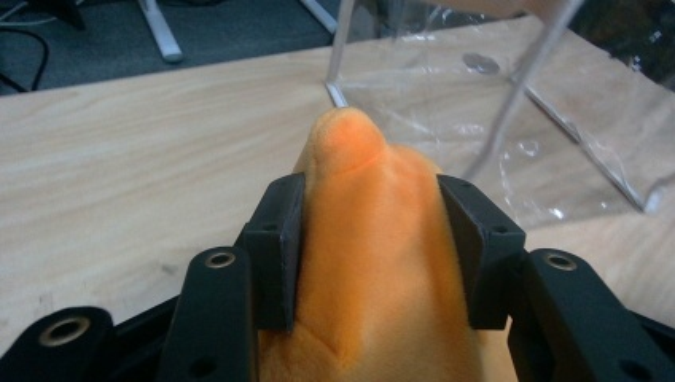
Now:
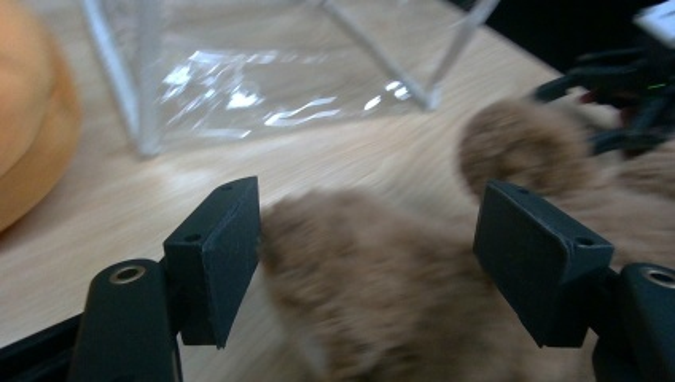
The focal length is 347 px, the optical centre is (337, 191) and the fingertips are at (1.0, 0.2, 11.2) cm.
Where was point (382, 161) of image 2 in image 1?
[607, 272]
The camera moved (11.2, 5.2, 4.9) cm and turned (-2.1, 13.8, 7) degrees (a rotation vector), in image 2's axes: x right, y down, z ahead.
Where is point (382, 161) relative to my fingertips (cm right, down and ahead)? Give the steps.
Match in image 1: (607, 272)
Lens distortion: small
Corrected for the turn = (607, 272) rotated by (2.1, -13.8, -7) degrees = (497, 225)
Disparity in x = 497 − 382 = 115 px
Pixels from centre = 497 − 337 = 160 px
Depth = (focal length × move right − pixels from centre × move ahead) / disparity = (347 × 11.2 − 160 × 4.9) / 115 = (3886.4 − 784) / 115 = 3102.4 / 115 = 27.0 cm
Right of the camera = (x − centre x) × depth / focal length = (382 − 337) × 27.0 / 347 = 3.5 cm
Down from the camera = (y − centre y) × depth / focal length = (161 − 191) × 27.0 / 347 = -2.3 cm
From the fingertips = (right, down, depth) − fingertips = (3.5, -2.3, 27.0) − (1.0, 0.2, 11.2) = (2.5, -2.5, 15.8) cm
Between the fingers? no
